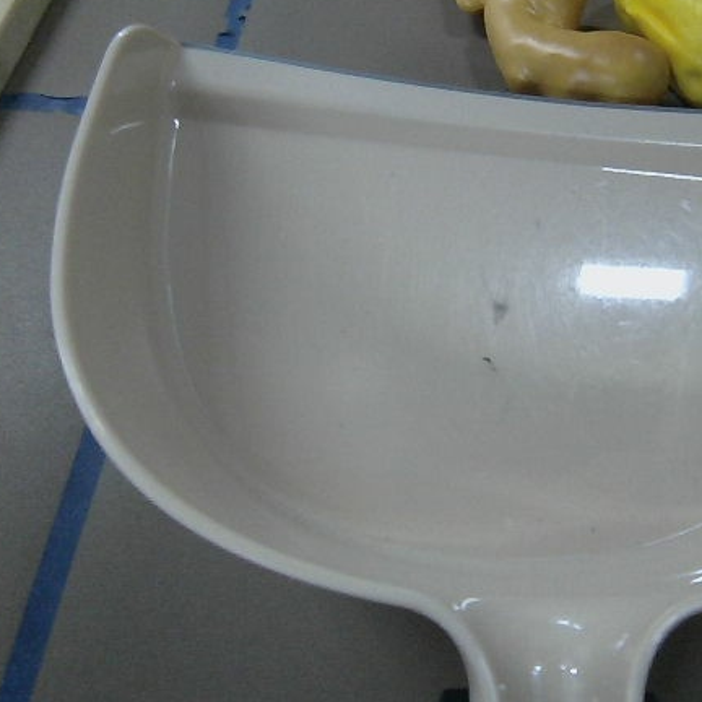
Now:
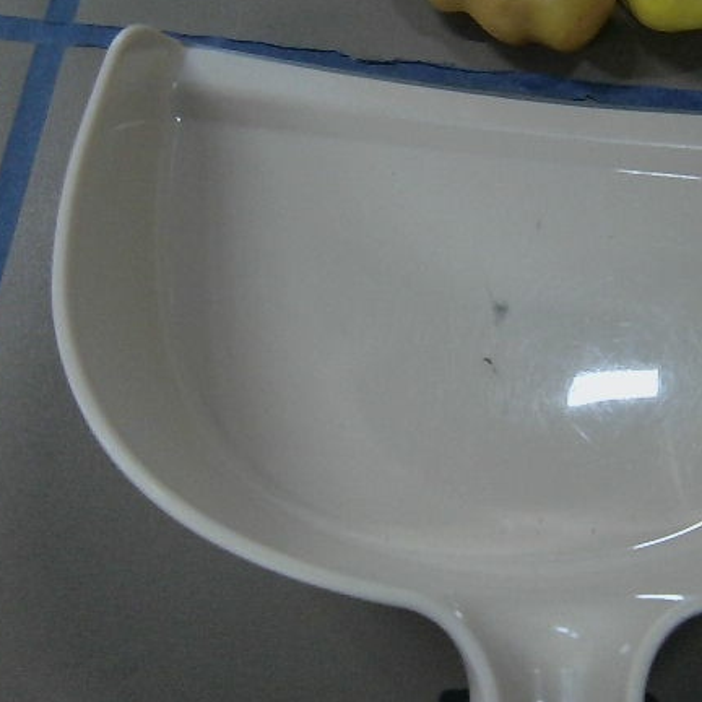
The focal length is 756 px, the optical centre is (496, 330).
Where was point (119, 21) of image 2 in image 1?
hidden
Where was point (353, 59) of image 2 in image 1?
hidden
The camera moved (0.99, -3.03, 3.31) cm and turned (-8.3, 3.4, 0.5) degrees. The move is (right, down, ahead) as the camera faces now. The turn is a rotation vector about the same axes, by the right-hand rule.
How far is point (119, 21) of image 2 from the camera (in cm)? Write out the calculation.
Match in image 1: hidden, so can't triangulate
Depth by eye ~ 26.1 cm
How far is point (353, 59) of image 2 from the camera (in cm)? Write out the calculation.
Match in image 1: hidden, so can't triangulate
Depth by eye ~ 26.5 cm
